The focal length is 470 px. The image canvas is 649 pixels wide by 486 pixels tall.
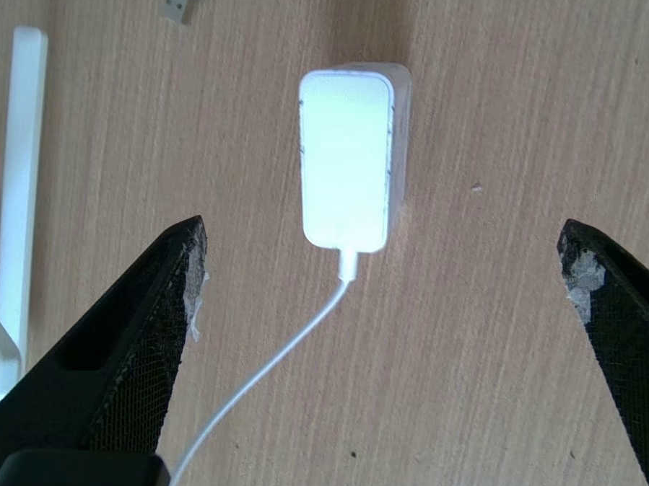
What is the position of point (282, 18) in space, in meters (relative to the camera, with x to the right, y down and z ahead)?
(-0.019, -0.103, 0.217)

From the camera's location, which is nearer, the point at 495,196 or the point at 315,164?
the point at 315,164

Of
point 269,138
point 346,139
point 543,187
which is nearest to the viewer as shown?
point 346,139

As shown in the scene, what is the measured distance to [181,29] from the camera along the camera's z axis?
0.749 ft

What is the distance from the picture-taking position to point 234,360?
22.5 centimetres

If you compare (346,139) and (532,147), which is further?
(532,147)

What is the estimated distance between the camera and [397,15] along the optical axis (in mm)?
204

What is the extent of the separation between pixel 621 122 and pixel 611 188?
2.7 centimetres

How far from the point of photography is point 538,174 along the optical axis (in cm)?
18.9

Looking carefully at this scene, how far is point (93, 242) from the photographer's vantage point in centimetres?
25.0

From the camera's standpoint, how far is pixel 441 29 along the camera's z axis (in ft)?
0.655

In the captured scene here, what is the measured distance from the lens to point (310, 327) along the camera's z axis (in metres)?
0.211

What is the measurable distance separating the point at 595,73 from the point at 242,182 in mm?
159

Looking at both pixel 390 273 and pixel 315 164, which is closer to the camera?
pixel 315 164

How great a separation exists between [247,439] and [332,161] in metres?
0.146

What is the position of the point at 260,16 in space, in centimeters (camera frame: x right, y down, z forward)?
(-2.9, -10.5, 22.0)

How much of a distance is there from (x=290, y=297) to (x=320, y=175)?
0.269 ft

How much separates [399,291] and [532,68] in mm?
108

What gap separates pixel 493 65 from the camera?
195 millimetres

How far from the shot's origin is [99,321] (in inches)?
3.17

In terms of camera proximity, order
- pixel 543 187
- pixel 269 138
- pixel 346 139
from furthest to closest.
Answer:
pixel 269 138 > pixel 543 187 > pixel 346 139

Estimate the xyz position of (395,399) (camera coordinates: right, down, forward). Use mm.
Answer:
(31, 69, 203)

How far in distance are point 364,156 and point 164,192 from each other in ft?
0.426
